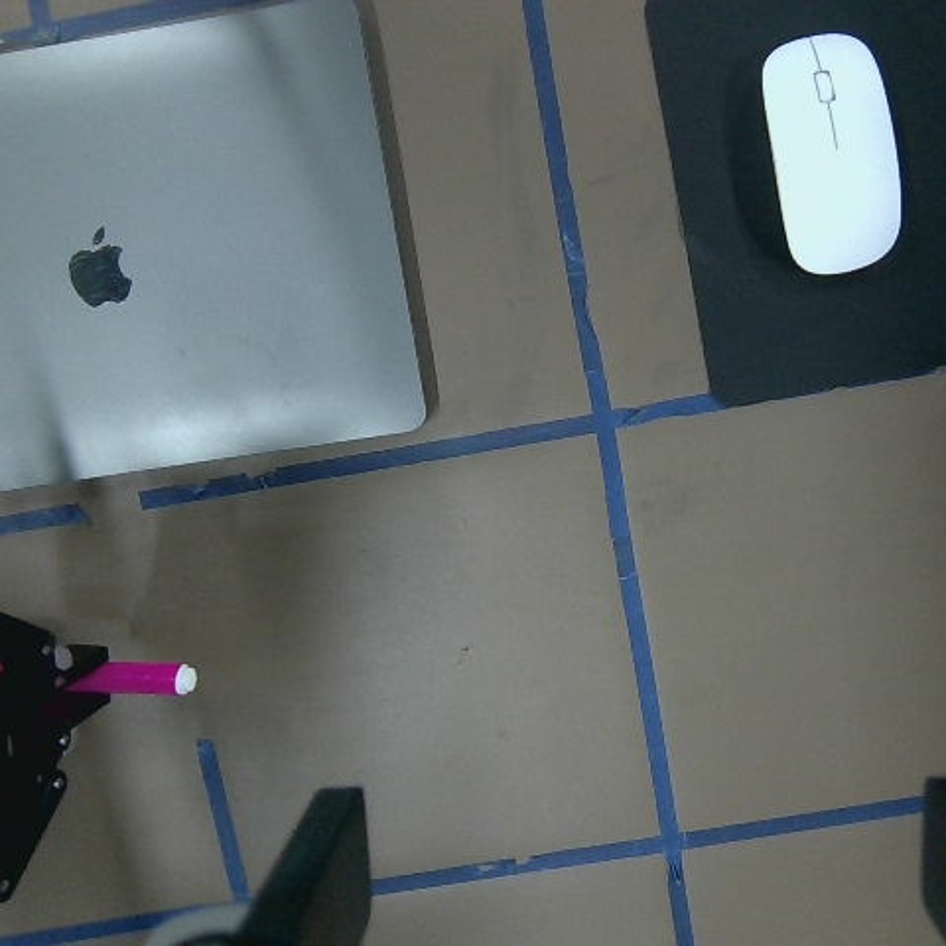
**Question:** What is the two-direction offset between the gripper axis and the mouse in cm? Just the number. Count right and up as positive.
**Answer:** 10.6, 19.9

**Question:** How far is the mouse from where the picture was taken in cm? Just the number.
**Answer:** 43.0

